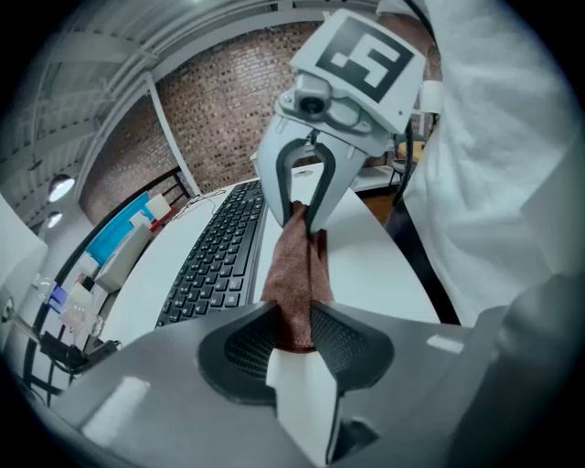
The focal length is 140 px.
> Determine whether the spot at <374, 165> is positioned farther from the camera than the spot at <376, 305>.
yes
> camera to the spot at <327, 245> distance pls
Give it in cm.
approximately 17.9 centimetres
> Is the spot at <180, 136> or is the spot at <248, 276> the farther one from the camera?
the spot at <180, 136>
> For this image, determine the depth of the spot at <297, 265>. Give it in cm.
approximately 13.2 centimetres
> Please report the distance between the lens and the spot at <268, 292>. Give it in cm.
approximately 12.3 centimetres
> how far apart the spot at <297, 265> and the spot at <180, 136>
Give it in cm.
approximately 252.9 centimetres
